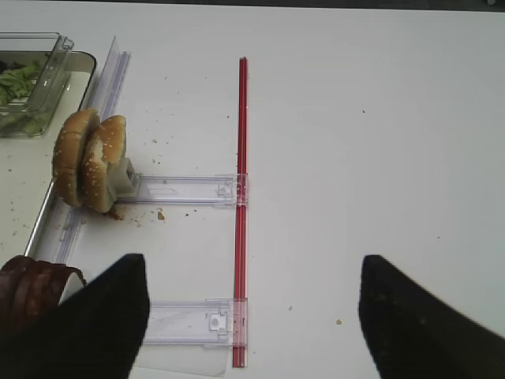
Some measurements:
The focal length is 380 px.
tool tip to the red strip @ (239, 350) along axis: 0.141 m.
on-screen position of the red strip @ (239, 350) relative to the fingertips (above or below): Below.
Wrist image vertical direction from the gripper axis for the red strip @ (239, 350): Down.
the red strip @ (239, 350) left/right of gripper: Left.
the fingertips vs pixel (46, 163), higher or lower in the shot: Lower.
